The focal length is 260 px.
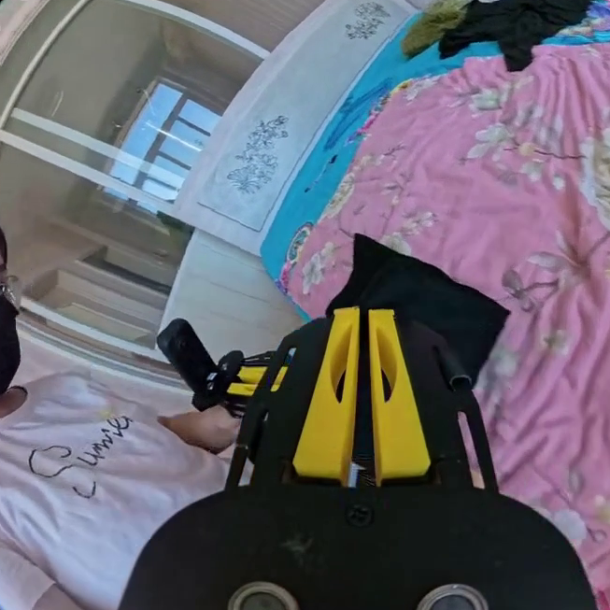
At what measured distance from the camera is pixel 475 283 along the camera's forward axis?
12.87 inches

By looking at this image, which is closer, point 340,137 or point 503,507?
point 503,507

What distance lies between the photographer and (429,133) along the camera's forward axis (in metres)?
0.52

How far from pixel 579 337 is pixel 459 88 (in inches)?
26.95

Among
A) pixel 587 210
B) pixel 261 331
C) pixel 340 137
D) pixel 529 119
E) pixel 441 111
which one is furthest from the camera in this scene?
pixel 261 331

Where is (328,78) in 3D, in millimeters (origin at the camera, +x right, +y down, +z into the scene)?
(59, -1292, 1171)

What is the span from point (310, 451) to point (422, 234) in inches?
18.80

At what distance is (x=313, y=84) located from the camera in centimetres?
117.3

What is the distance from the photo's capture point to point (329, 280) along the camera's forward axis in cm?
68.1

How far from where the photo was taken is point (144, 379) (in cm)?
163.6

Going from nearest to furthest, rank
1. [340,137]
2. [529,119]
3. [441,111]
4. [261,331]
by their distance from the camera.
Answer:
[529,119], [441,111], [340,137], [261,331]

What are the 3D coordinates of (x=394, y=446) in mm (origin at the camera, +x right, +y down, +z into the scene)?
(22, 37, 59)

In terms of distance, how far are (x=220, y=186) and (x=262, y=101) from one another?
0.51m

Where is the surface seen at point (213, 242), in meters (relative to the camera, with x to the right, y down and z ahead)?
(-0.557, -0.369, 1.522)

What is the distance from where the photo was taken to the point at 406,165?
55.4cm

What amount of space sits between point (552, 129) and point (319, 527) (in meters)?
0.57

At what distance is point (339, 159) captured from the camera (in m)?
1.01

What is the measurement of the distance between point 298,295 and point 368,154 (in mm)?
521

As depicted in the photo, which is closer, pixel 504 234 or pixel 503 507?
pixel 503 507

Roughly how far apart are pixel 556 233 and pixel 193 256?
164.0 centimetres

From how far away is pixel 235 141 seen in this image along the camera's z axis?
1220 mm

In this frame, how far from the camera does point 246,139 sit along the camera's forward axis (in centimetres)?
122.7

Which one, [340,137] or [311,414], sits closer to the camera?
[311,414]
